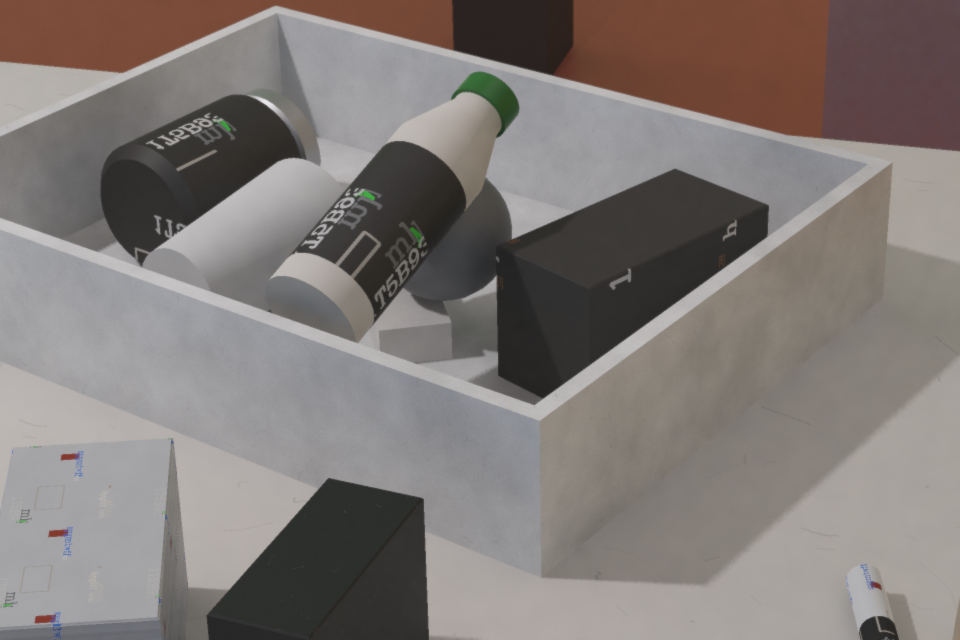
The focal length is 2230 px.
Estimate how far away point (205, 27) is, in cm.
382.4
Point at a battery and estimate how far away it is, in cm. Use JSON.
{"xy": [870, 604], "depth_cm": 87.3}
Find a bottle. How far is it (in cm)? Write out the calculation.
Pixel: (393, 213)
Edge pixels: (360, 174), (440, 241)
Span in pixels = √((440 - 360)² + (241 - 174)²) = 104 px
True span ≈ 4.7 cm
Distance = focal length × true span / span in pixels = 2230 × 4.7 / 104 = 100.8 cm
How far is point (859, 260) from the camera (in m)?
1.093
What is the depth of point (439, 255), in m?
1.049
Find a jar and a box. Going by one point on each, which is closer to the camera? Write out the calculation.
Jar: pixel (198, 165), depth ≈ 113.3 cm
Box: pixel (612, 272), depth ≈ 100.0 cm
Compare the depths: 100.0 < 113.3
Answer: box
